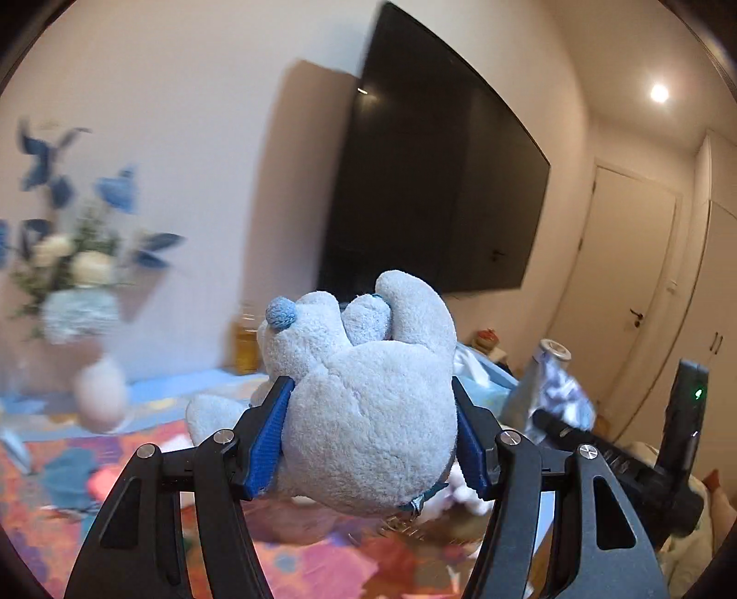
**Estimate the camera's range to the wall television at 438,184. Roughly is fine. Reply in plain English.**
Its depth is about 51 cm.

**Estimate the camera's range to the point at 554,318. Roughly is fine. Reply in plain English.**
Its depth is about 224 cm.

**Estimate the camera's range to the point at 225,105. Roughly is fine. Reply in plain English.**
Its depth is about 29 cm.

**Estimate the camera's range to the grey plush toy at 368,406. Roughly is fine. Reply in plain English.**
Its depth is about 9 cm.

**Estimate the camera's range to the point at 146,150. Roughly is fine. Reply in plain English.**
Its depth is about 25 cm.

